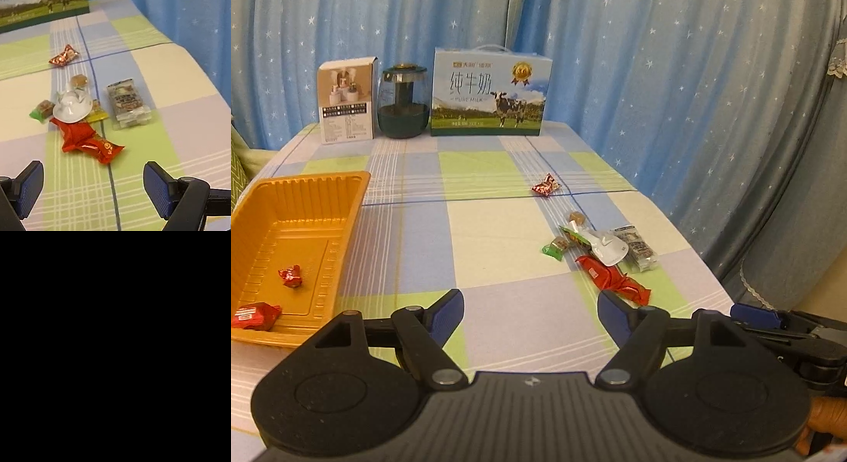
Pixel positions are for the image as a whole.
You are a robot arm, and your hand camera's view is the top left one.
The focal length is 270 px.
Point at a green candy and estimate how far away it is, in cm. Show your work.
Pixel: (41, 110)
Opposite edges: (36, 119), (52, 102)
Size in pixels = sqrt((52 - 36)^2 + (119 - 102)^2) = 23 px
Actual size: about 3.5 cm
Distance = focal length * actual size / size in pixels = 270 * 3.5 / 23 = 41.1 cm
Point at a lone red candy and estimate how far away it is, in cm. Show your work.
Pixel: (63, 56)
Opposite edges: (55, 65), (74, 49)
Size in pixels = sqrt((74 - 55)^2 + (65 - 49)^2) = 25 px
Actual size: about 4.7 cm
Distance = focal length * actual size / size in pixels = 270 * 4.7 / 25 = 50.8 cm
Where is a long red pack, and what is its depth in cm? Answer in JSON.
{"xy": [90, 138], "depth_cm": 30.9}
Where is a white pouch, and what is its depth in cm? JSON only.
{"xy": [72, 108], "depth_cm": 33.6}
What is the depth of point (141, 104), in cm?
33.8
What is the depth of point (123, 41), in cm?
53.1
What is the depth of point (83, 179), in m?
0.285
